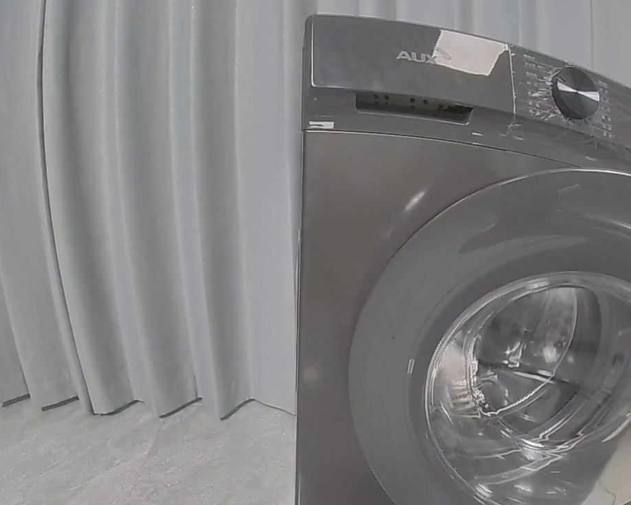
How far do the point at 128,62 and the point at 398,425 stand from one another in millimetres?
952

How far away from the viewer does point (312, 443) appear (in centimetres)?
43.8

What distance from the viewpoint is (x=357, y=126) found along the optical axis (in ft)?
1.209

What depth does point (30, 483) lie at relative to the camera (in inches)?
24.05

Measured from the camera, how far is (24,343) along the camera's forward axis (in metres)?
0.861

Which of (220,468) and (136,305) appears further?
(136,305)

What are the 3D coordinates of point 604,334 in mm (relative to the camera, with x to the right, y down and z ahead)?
(417, 92, 428)

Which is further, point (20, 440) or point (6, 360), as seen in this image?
point (6, 360)

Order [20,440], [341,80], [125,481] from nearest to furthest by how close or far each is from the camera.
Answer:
[341,80] < [125,481] < [20,440]

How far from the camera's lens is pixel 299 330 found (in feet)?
1.347

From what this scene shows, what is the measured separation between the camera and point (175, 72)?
823 mm

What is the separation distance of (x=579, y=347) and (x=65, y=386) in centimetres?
132.2

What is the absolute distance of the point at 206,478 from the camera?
0.718 metres

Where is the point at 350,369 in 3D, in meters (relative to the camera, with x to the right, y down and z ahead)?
(0.041, 0.131, 0.392)

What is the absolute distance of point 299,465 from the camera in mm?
447

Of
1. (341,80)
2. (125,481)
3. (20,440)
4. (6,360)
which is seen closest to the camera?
(341,80)

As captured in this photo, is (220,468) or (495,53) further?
(220,468)

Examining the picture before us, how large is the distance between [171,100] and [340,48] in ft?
2.129

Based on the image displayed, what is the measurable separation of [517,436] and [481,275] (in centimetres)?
29.0

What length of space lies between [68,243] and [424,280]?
0.870 meters

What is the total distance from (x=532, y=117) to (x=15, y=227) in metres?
1.148

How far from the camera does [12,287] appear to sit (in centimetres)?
83.6

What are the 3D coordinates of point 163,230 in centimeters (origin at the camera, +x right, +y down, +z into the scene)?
(-39.3, -6.9, 90.9)
